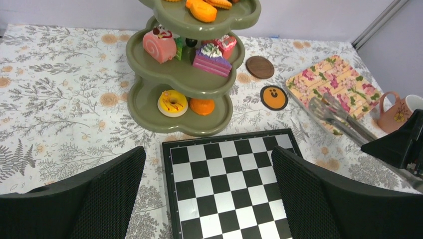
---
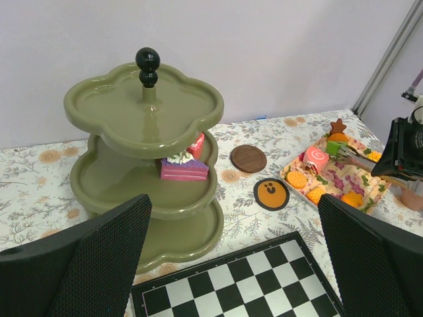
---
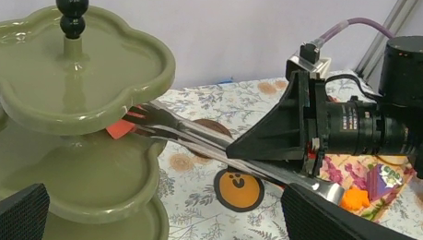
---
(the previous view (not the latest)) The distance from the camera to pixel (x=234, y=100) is 0.742 m.
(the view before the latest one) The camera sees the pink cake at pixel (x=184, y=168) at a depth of 0.438 m.
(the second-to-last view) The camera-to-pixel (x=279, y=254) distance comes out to 0.506 m.
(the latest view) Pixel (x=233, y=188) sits 0.634 m from the camera.
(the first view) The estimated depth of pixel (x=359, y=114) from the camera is 0.637 m.
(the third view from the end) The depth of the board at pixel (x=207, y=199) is 0.409 m.
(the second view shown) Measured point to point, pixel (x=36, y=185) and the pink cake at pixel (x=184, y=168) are 0.331 m apart.
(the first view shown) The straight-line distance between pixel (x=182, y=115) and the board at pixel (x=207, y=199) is 0.198 m.
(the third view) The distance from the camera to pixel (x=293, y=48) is 0.856 m.
